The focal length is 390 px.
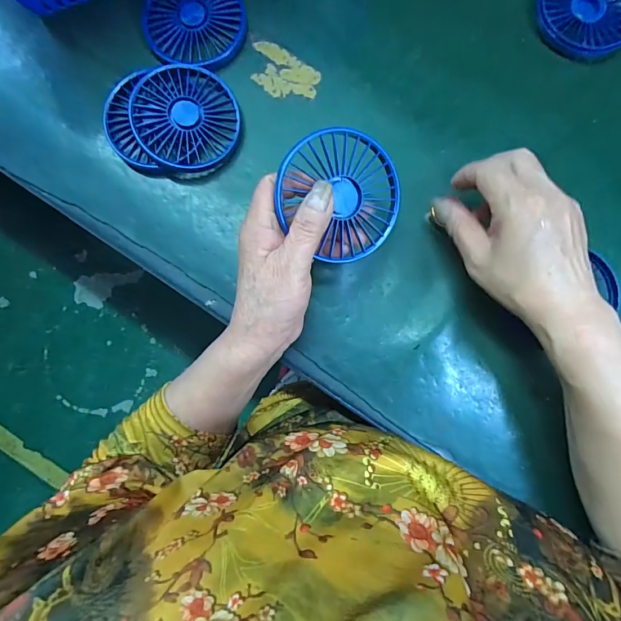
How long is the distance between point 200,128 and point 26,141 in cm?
16.4

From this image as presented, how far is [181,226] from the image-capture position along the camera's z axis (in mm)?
336

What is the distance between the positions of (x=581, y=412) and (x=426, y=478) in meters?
0.112

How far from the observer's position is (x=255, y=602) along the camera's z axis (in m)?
0.169

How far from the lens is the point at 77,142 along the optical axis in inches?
13.64

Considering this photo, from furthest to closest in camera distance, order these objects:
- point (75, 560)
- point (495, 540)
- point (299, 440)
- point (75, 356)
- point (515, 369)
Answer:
1. point (75, 356)
2. point (515, 369)
3. point (299, 440)
4. point (495, 540)
5. point (75, 560)

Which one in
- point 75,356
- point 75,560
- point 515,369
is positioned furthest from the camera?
point 75,356

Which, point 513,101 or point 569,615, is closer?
point 569,615

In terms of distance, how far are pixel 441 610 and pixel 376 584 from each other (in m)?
0.029

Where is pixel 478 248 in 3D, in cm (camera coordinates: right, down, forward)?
(11.6, -4.3, 27.0)

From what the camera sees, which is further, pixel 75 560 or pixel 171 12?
pixel 171 12

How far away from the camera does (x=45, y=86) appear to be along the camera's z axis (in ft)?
1.163

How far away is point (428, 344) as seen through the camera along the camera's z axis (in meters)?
0.326

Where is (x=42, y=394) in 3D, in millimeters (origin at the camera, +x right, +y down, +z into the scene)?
(-692, 218, 1008)

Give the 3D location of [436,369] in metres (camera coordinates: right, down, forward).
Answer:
(0.104, 0.048, 0.323)

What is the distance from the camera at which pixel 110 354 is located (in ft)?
3.413

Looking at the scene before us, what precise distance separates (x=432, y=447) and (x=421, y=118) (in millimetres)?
280

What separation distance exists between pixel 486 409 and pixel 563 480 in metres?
0.074

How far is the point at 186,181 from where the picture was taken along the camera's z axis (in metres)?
0.342

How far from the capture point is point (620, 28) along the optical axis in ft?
1.089

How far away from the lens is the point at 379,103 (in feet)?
1.123

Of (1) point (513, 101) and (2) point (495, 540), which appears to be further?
(1) point (513, 101)

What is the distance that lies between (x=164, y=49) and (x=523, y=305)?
35.5 cm
